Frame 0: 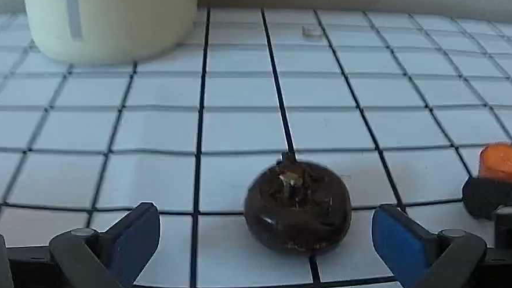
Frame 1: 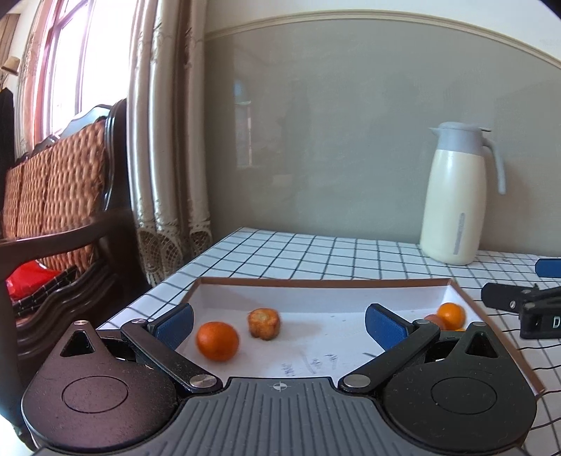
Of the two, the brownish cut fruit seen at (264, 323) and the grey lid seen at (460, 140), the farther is the grey lid.
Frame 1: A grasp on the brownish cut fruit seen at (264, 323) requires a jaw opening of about 3.5cm.
